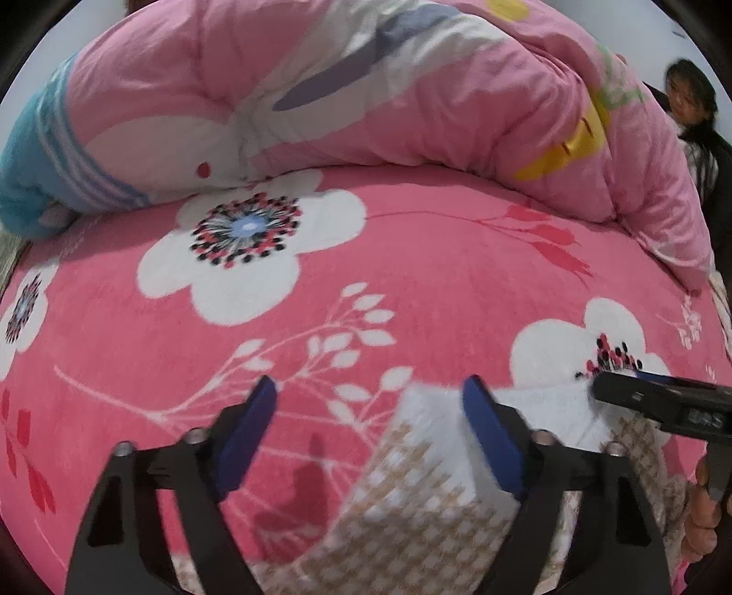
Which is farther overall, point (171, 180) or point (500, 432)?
point (171, 180)

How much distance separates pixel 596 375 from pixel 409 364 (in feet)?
0.527

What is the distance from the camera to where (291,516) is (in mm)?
122

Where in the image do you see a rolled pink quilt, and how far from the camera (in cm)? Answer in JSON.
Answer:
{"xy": [366, 92], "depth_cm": 22.5}

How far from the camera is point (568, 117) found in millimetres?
194

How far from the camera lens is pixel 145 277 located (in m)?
0.223

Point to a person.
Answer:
(691,101)

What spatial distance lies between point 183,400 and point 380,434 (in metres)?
0.137

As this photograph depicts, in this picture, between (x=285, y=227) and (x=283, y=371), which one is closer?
(x=283, y=371)

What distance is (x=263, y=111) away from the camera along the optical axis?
0.815 feet

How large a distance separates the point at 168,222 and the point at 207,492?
336 millimetres

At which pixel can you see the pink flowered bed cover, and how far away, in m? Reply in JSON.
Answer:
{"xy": [320, 321], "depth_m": 0.198}

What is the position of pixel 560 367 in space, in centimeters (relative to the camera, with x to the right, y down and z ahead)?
(14.9, 4.6, 17.6)

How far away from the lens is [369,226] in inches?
10.07

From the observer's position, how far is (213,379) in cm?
17.1

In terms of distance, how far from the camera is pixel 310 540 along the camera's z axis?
0.374 feet

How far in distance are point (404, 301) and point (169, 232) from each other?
275 mm

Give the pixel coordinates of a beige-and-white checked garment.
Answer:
[412,499]

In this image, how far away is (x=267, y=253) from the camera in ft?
0.799

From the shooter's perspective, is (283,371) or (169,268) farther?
(169,268)

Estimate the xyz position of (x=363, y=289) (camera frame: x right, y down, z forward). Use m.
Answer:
(-0.002, -0.014, 0.213)
